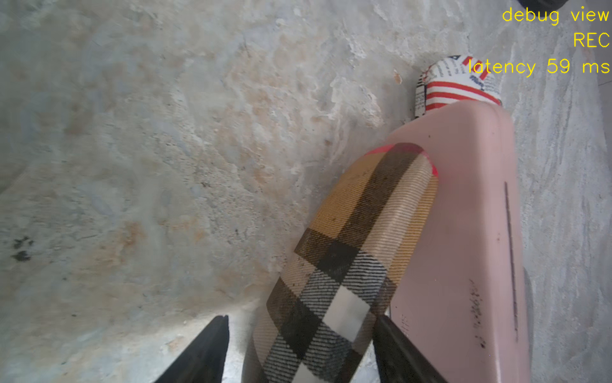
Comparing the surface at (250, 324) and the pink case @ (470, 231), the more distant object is the surface at (250, 324).
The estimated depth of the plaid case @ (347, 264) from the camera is 0.09m.
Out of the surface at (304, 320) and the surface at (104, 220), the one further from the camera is the surface at (104, 220).
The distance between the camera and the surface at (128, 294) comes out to 0.11m.
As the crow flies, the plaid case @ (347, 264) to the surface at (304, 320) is 0.03m.
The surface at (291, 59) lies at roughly 0.15m from the camera.
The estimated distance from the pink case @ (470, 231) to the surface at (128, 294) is 0.18m.
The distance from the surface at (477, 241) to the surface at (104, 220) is 0.19m.
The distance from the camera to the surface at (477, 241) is 0.11m.
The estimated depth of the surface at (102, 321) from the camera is 0.11m.
